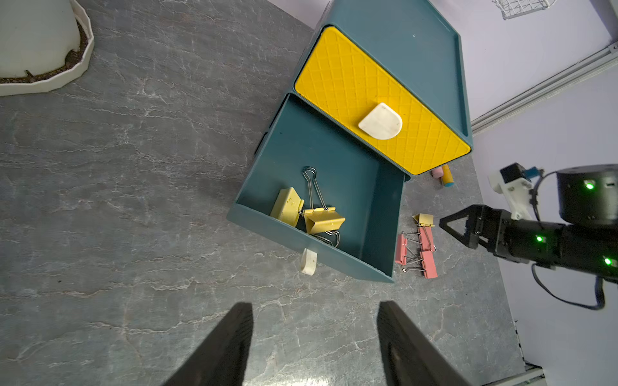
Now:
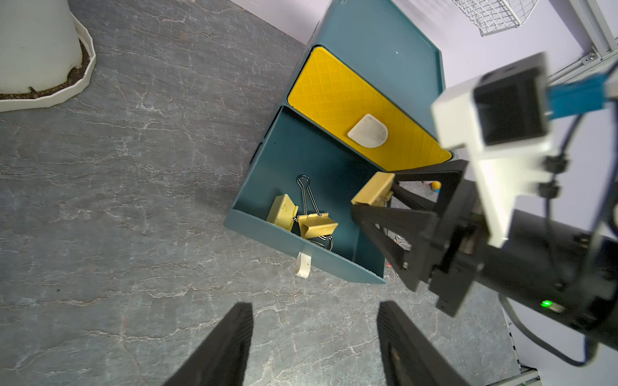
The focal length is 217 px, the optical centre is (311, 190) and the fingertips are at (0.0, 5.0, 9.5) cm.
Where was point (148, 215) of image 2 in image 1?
[150, 206]
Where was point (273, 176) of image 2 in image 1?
[278, 168]
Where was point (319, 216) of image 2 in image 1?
[325, 211]
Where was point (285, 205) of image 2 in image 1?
[291, 198]
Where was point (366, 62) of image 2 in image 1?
[381, 46]
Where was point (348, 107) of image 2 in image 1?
[360, 95]
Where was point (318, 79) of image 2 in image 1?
[329, 63]
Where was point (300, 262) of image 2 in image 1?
[306, 258]
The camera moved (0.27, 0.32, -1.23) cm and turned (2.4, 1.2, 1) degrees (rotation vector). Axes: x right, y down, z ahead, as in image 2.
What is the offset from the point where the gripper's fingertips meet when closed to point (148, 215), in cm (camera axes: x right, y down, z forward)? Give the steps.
Same point in image 1: (150, 206)
Lens distortion: small
Corrected for the turn = (150, 206) rotated by (-2.4, -1.2, -1) degrees = (143, 218)
Disparity in x = 143 - 148 = -5 px, too small to triangulate
Estimated depth ≈ 26.7 cm
Right of the camera = (x - centre x) · depth / focal length = (148 - 311) · 26.7 / 217 = -20.1 cm
Down from the camera = (y - centre y) · depth / focal length = (215 - 190) · 26.7 / 217 = 3.1 cm
Offset = (right, down, depth) - fingertips = (-20.1, 3.1, 26.7) - (0.0, 5.0, 9.5) = (-20.1, -1.9, 17.2) cm
Is that point where the fingertips would close? no
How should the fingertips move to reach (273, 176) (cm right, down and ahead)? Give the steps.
Same point in image 1: (278, 168)
Lens distortion: small
Corrected for the turn = (278, 168) rotated by (-2.4, -1.2, -1) degrees = (273, 178)
Disparity in y = 178 - 176 = 2 px, too small to triangulate
Estimated depth ≈ 29.7 cm
Right of the camera ≈ -5.1 cm
Down from the camera ≈ -1.7 cm
Offset = (right, down, depth) - fingertips = (-5.1, -1.7, 29.7) - (0.0, 5.0, 9.5) = (-5.1, -6.7, 20.2) cm
Is that point where the fingertips would close? no
